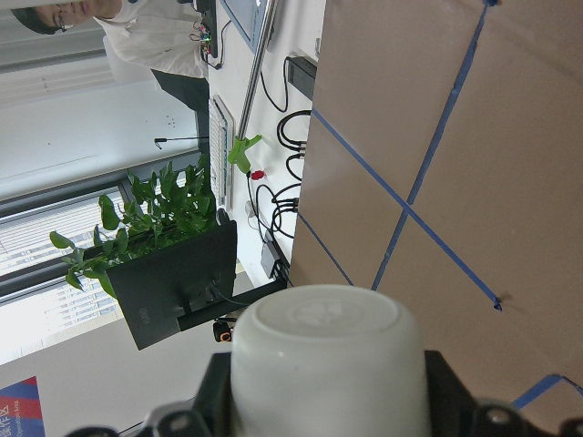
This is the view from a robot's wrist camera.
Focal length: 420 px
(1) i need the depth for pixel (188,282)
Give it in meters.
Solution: 1.112 m from the camera.
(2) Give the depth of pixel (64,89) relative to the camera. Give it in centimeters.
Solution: It's about 323.4 cm away.
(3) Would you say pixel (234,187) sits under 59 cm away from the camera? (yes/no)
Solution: no
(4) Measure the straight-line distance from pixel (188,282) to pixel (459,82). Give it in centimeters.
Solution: approx 87.9 cm
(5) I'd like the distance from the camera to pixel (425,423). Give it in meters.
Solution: Looks like 0.124 m.
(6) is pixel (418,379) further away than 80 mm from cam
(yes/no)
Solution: yes
